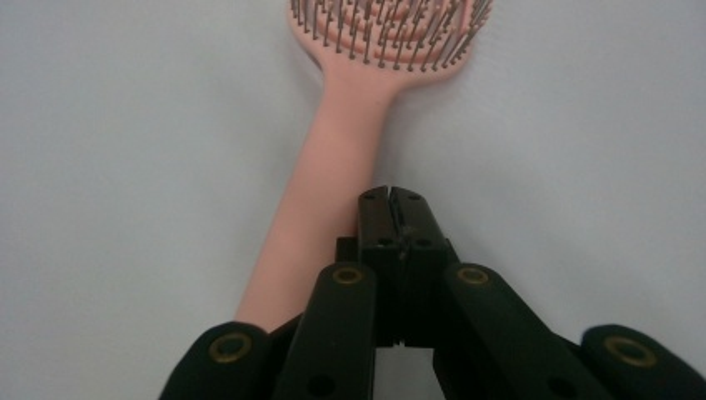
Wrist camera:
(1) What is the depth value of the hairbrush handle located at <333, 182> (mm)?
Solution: Looks like 98 mm.
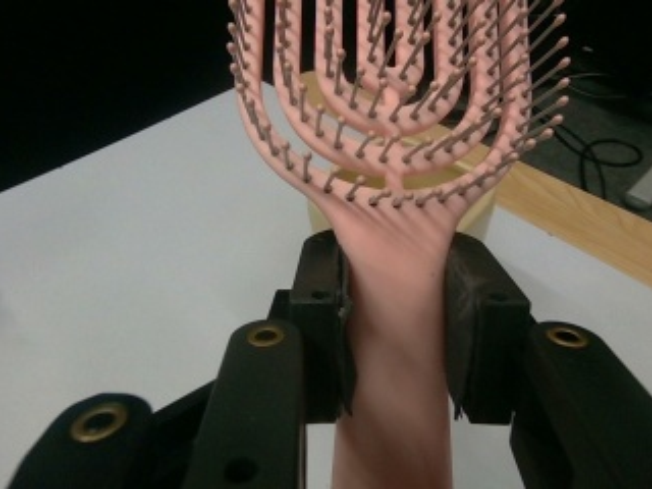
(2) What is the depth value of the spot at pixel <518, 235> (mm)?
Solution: Looks like 357 mm.
